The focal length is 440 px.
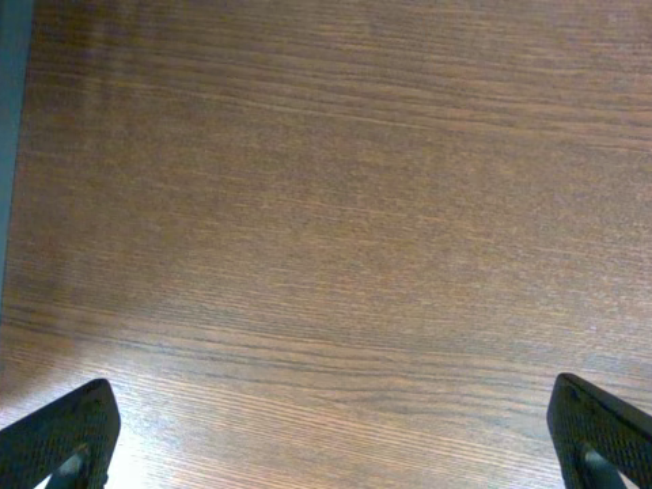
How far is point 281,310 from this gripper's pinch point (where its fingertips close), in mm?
181

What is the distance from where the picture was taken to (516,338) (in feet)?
0.824

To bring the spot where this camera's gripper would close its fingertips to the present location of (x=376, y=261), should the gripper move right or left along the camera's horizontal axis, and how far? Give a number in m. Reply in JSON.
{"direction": "right", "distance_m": 0.029}

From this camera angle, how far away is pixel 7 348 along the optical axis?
0.993ft

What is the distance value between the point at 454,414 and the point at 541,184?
144 mm

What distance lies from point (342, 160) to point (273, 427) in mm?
169

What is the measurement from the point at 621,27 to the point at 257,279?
10.21 inches

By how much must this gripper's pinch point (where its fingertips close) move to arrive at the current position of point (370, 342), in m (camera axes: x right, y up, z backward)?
(0.025, -0.025, -0.169)

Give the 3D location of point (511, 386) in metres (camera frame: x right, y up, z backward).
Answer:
(0.107, -0.082, -0.251)

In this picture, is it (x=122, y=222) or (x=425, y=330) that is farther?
(x=122, y=222)

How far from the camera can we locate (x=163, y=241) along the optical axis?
287 millimetres

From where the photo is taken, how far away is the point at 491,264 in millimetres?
255

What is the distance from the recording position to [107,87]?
0.969 feet

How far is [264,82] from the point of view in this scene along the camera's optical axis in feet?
0.915

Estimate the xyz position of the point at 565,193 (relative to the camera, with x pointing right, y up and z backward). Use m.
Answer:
(0.138, 0.029, -0.249)

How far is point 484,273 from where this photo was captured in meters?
0.255

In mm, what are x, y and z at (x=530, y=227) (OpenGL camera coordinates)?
(118, 10, -252)

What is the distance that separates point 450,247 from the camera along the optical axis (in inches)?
10.18

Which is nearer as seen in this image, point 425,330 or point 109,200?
point 425,330

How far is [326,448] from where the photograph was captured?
10.52 inches

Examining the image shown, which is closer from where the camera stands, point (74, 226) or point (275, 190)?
point (275, 190)

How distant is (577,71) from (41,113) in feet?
1.128

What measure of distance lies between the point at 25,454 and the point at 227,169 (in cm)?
22.7

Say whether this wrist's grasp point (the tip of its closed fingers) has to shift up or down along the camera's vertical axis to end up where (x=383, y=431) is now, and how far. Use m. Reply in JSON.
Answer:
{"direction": "down", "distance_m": 0.078}

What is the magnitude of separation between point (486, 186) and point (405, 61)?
0.296 feet
